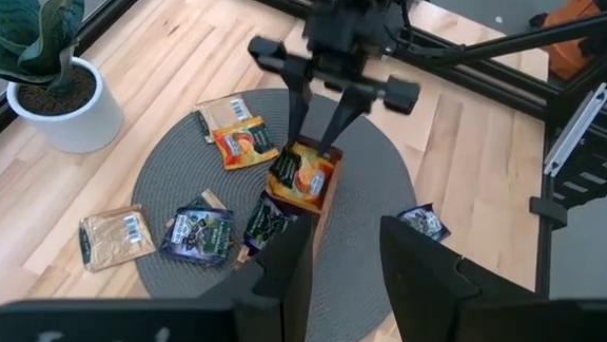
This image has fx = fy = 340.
### The orange sachet @ (306, 178) to the spot at (139, 144), how far? In centimeters, please. Round it.
Approx. 23 cm.

### The spot at (594, 179) to the spot at (562, 105), how far? In centimeters, please. Round it.
Approx. 19 cm.

### The spot at (464, 4) to the spot at (168, 273), how far? In centimeters, please. Round it.
Approx. 236 cm.

### The spot at (237, 78) to the spot at (338, 291), how far? In centimeters, please. Round it.
Approx. 34 cm.

### is the orange sachet @ (306, 178) closer than 20 cm to the camera
No.

### What is the depth value of the spot at (464, 4)? In centimeters, please. Round it.
Approx. 209 cm.

### Does the spot at (237, 78) appear closer to the camera than the spot at (168, 273) in this picture?
No.

### Of the spot at (338, 291) and the spot at (562, 105), which has the smaller depth?
The spot at (338, 291).

